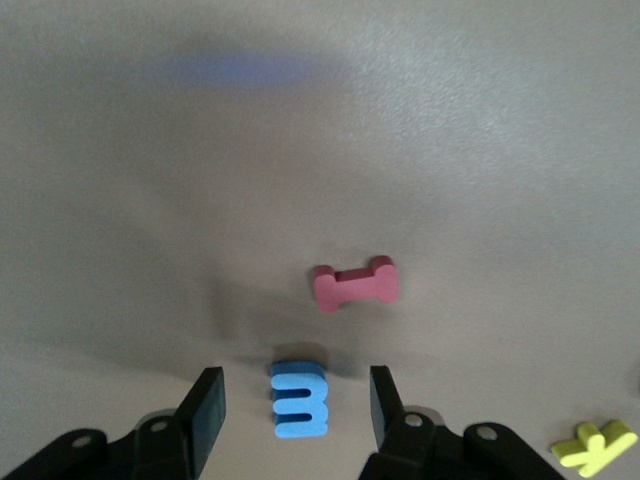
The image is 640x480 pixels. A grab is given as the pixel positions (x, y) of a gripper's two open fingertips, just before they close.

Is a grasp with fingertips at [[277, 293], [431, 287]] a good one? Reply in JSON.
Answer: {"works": true}

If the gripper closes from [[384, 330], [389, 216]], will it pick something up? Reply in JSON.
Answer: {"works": true}

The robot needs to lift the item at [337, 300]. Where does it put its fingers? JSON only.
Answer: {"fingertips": [[297, 299], [413, 261]]}

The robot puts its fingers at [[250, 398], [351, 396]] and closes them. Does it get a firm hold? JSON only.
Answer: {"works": true}

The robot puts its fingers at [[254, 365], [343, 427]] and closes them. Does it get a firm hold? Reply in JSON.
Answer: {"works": false, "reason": "slips"}

